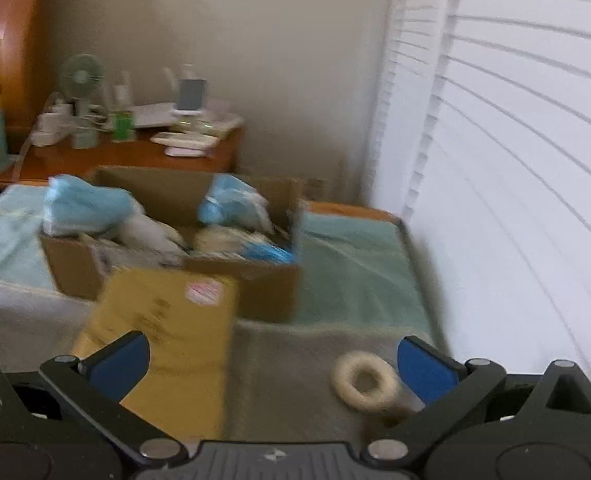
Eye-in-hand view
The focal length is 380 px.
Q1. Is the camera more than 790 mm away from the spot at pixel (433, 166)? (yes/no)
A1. no

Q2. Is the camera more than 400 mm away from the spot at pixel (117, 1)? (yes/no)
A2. yes

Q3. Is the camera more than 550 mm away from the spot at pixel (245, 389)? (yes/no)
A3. no

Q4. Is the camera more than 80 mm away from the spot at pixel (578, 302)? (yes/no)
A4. yes

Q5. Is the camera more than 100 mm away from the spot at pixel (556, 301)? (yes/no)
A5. yes

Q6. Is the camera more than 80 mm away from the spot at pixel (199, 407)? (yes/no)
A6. yes

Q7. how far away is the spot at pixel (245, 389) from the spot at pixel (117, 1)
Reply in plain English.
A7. They're about 987 mm apart.

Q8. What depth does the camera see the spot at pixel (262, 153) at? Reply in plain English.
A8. 1019 mm.

